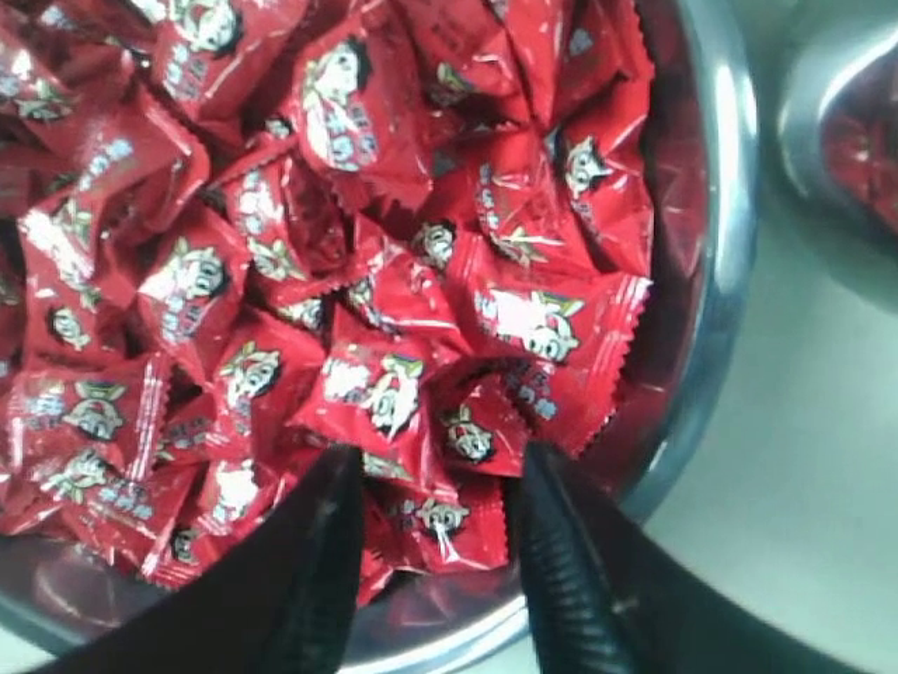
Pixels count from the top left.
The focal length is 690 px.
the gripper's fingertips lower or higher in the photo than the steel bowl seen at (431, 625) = higher
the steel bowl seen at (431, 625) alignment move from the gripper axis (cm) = 0.3 to the left and 5.8 down
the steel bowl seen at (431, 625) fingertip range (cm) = 6.4
